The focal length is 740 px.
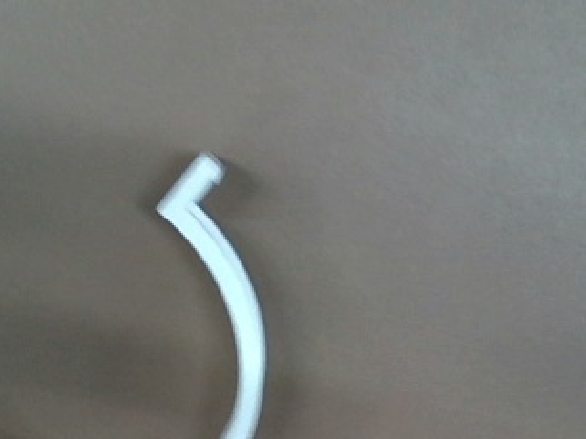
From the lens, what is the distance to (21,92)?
0.268m

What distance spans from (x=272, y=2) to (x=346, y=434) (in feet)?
0.532

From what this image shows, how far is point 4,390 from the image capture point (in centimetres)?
28.1

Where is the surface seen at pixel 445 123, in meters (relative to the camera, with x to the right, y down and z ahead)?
(0.054, -0.033, 0.272)

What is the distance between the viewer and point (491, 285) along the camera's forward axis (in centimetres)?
27.9

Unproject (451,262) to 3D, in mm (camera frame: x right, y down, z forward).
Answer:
(58, 17, 277)

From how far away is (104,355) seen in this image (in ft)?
0.918

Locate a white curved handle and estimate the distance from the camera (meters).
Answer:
(249, 386), 0.262 meters

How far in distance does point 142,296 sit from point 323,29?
0.383 feet

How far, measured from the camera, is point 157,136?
0.888 feet

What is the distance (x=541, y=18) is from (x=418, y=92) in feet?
0.156

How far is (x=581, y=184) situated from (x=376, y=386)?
0.105 meters

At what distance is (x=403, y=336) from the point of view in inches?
11.05

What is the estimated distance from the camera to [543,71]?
0.886 feet

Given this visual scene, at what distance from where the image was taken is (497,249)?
0.909 feet
